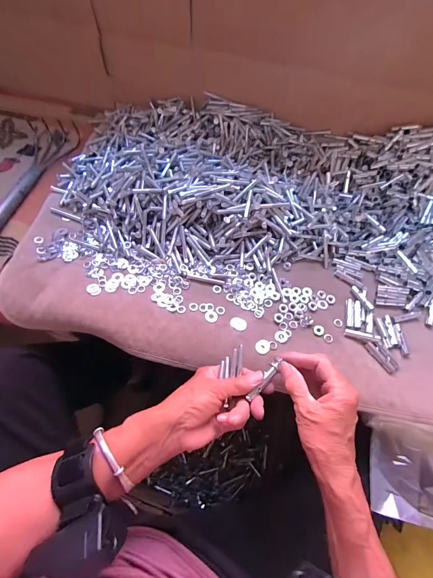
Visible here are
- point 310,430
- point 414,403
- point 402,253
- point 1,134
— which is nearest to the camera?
point 310,430

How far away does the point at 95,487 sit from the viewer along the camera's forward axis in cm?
23.5

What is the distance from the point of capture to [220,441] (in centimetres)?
58.1

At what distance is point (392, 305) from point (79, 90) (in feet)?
2.788

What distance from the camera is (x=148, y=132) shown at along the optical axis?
1.699 feet

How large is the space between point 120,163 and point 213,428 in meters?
0.428

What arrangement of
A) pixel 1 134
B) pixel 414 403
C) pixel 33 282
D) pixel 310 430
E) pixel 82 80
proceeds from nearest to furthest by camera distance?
pixel 310 430 → pixel 414 403 → pixel 33 282 → pixel 1 134 → pixel 82 80

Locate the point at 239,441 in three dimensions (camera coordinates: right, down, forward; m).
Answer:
(0.050, 0.325, 0.588)

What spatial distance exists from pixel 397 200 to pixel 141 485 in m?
0.746

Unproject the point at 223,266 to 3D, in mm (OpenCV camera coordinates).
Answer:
(11, -34, 431)

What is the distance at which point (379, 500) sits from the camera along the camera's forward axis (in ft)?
1.146

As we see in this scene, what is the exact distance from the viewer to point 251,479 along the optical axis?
56.7 centimetres

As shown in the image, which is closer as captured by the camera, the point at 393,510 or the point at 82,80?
the point at 393,510

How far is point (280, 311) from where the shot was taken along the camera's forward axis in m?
0.402

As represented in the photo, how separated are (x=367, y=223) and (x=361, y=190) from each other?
72mm

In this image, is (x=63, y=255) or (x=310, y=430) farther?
(x=63, y=255)

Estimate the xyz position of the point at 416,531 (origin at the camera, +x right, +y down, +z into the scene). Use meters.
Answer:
(0.310, 0.376, 0.429)

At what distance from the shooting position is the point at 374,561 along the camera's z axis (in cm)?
22.8

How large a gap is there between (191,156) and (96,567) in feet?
1.686

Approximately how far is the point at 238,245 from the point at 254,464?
18.26 inches

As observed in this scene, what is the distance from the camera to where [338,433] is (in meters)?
0.263

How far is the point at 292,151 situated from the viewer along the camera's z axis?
21.44 inches
